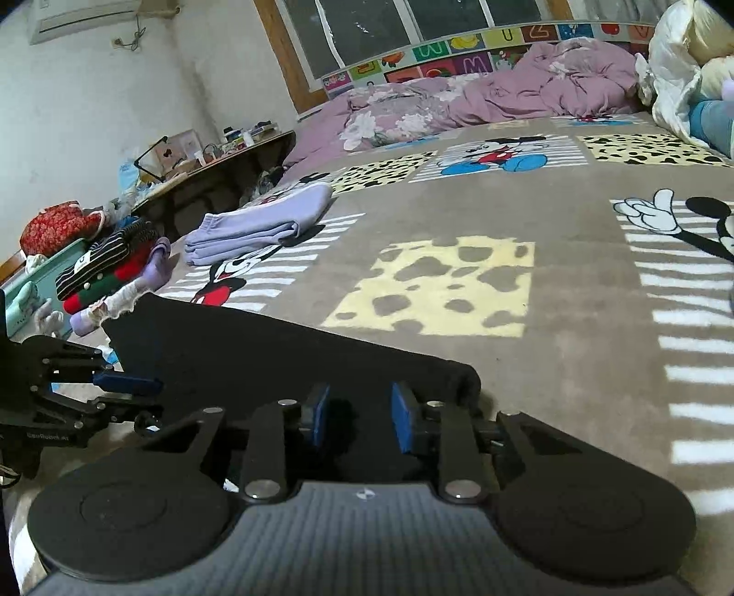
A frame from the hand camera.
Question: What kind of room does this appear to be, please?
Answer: A bedroom

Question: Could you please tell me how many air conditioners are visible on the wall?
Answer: One

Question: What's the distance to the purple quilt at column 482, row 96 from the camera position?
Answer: Approximately 1030 millimetres.

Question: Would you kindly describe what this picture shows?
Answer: A robot's gripper is in front of a dark cloth on a cartoon-patterned bed covering, with folded laundry and a rumpled pinkish-purple quilt further back and another gripper at the left edge.

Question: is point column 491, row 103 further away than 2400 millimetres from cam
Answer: Nope.

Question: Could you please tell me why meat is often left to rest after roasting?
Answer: Resting lets the juices settle back into the meat, so less is lost when it is sliced.

